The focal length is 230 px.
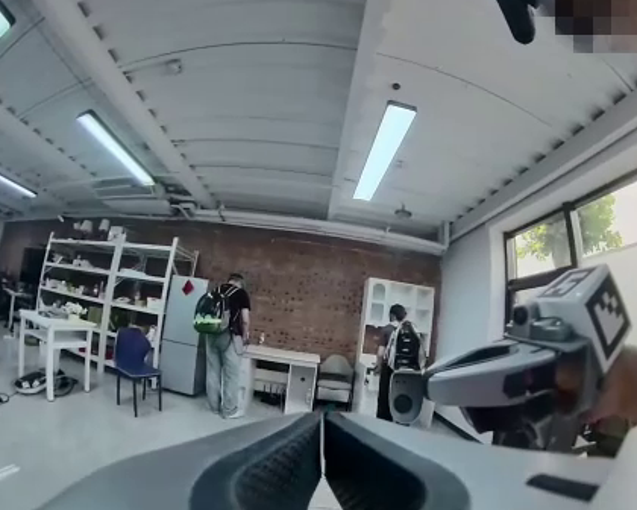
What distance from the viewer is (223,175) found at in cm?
297.6

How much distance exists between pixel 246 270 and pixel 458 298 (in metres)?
3.152

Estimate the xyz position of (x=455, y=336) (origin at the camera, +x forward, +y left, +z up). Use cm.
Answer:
(278.2, -194.1, -108.1)

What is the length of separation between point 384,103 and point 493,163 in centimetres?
127.3

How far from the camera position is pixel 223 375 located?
82.94 inches

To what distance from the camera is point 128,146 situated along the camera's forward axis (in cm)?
230.5

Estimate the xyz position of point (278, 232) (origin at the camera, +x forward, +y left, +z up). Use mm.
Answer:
(3576, 624, 351)

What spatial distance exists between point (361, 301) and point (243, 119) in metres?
2.777

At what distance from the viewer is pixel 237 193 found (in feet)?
11.246

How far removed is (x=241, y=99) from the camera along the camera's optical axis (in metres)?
1.825

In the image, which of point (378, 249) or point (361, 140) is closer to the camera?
point (361, 140)

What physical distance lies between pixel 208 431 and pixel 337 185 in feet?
9.606

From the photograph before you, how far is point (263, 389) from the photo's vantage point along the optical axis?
9.282 ft

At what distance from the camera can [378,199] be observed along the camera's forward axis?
3123 millimetres

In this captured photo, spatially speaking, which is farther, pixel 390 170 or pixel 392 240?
pixel 392 240

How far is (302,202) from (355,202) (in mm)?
794

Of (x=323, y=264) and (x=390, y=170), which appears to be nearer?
(x=390, y=170)

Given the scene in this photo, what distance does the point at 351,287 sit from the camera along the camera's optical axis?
3428mm

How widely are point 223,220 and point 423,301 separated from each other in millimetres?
3225

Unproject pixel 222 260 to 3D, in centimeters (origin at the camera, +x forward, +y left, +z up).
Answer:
(340.5, 148.7, -5.3)

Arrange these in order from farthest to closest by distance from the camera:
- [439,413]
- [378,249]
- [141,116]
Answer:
[378,249], [439,413], [141,116]

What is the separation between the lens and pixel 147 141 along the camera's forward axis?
202.5cm

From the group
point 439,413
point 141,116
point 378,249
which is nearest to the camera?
point 141,116
